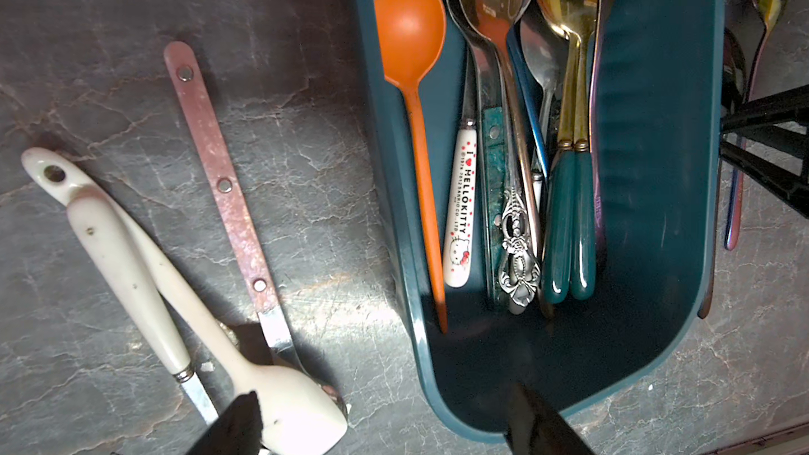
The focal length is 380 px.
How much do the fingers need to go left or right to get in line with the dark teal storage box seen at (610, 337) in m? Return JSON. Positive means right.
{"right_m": 0.124}
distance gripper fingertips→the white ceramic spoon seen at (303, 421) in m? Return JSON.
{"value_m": 0.107}
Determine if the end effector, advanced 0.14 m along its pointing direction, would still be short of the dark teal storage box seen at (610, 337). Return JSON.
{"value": false}
